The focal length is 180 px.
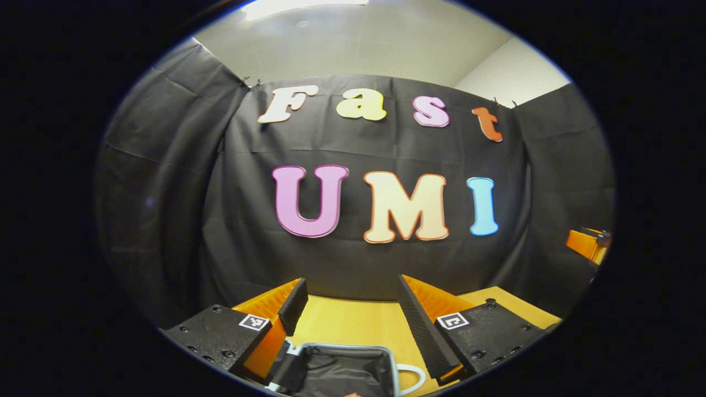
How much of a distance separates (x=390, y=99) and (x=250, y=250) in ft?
3.255

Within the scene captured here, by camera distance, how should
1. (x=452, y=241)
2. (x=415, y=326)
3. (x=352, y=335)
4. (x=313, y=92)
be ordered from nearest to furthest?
(x=415, y=326) → (x=352, y=335) → (x=452, y=241) → (x=313, y=92)

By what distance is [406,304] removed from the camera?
0.104m

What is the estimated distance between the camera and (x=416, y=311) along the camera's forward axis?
0.083 metres

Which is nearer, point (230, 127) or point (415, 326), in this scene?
point (415, 326)

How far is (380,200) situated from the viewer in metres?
0.625

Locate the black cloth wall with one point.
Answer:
(177, 209)

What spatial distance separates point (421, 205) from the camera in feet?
2.034

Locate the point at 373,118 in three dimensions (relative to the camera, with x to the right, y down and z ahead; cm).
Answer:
(9.2, -41.0, 68.7)

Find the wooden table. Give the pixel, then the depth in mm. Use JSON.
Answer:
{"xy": [353, 322], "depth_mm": 463}

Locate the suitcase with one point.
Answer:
(342, 371)

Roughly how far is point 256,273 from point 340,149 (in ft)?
2.318

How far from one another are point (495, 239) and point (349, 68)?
6.396 ft

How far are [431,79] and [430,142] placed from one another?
5.632 ft

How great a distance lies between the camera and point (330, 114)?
681 millimetres

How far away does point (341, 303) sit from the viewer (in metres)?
0.594

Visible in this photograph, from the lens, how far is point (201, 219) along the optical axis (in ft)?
2.107

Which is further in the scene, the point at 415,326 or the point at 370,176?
the point at 370,176

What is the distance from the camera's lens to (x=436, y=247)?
2.009 ft

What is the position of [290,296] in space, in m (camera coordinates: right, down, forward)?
(-0.044, 0.076, 0.102)
